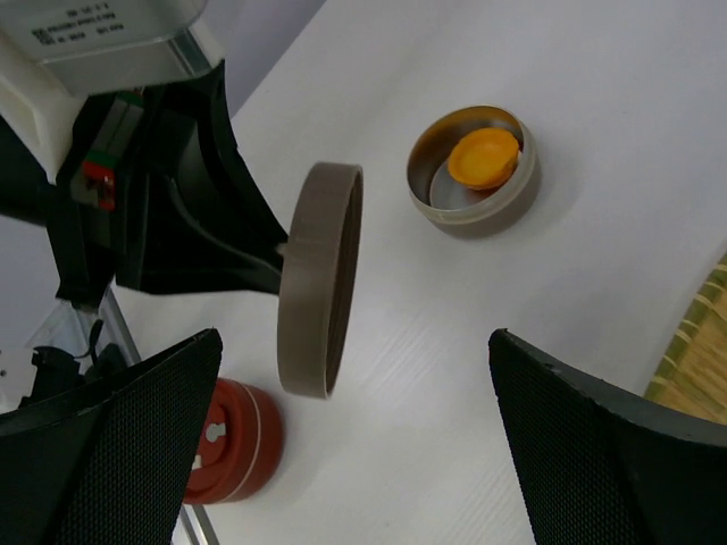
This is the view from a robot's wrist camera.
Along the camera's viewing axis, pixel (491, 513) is 32.4 cm out.
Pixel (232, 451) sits 39.2 cm from the camera.
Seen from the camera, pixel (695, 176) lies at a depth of 33.5 cm.
